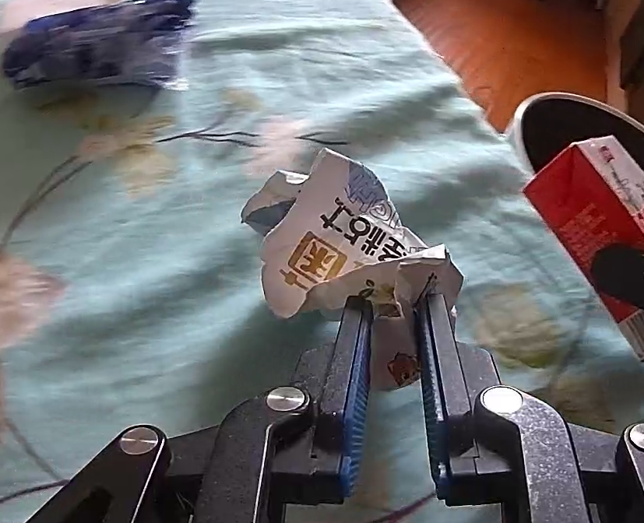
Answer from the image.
- Is distance camera to the crumpled blue wrapper at (x=102, y=50) smaller than 18 in?
- Yes.
- Estimate the distance from the camera to the carton at (x=608, y=237). Reply in plain English.
- The carton at (x=608, y=237) has a depth from the camera of 5.8 in.
- Can you tell how far the crumpled white wrapper at (x=336, y=245) is from the camera? Reply in plain English.
- From where the picture was taken, the crumpled white wrapper at (x=336, y=245) is about 5.1 in away.
- Estimate the camera's range to the floral green bedspread at (x=24, y=222). Reply in plain English.
- The camera depth at the floral green bedspread at (x=24, y=222) is 6.7 in.
- Find the depth of the spot at pixel (x=537, y=237). Reply in plain English.
- The z-distance from the camera to the spot at pixel (x=537, y=237) is 8.1 in.
- checking depth order, the spot at pixel (x=405, y=89) or the spot at pixel (x=28, y=349) nearer the camera? Reply in plain English.
- Between the spot at pixel (x=405, y=89) and the spot at pixel (x=28, y=349), the lens is nearest to the spot at pixel (x=28, y=349).
